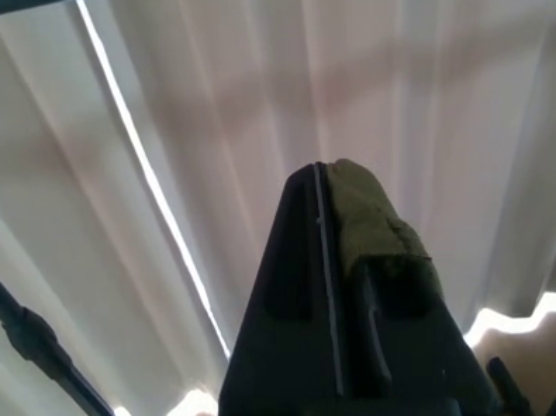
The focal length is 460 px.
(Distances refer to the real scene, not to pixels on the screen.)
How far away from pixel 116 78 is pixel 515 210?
0.715m

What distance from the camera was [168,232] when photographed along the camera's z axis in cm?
69.2

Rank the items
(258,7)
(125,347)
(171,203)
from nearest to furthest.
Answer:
(258,7) < (171,203) < (125,347)

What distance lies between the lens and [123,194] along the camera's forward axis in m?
0.637

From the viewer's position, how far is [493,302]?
1.024 meters

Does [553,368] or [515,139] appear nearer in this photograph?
[515,139]

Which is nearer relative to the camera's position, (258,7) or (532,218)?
(258,7)

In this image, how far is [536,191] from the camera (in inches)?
32.08

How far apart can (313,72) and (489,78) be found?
259mm

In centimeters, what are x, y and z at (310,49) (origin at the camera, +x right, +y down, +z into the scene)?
(4.2, -20.1, 57.4)

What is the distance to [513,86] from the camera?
0.645 meters

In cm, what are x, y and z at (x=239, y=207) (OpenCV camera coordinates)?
(-5.8, -0.2, 71.6)

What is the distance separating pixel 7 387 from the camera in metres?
0.890

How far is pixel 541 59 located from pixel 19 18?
2.182 feet

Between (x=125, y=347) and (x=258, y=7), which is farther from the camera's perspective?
(x=125, y=347)

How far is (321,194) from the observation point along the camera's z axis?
11.8 cm

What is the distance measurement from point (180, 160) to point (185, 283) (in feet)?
0.793

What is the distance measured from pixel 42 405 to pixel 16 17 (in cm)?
77.6

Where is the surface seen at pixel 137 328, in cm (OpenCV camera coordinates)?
(-25.7, 22.1, 84.8)

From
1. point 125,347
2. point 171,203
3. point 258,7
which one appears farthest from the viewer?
point 125,347

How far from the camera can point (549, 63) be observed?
2.091 feet

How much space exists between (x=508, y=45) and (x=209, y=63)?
40.6cm

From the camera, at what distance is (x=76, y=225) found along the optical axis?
68.0cm
